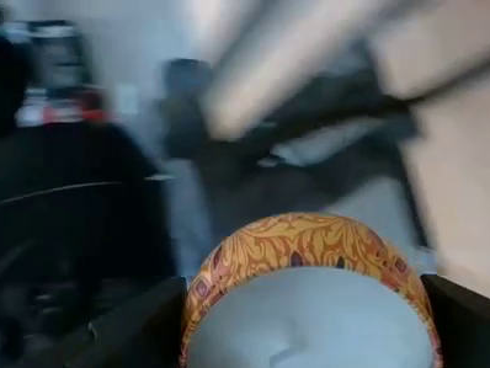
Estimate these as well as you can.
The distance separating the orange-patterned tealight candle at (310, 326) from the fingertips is 0.02 meters.
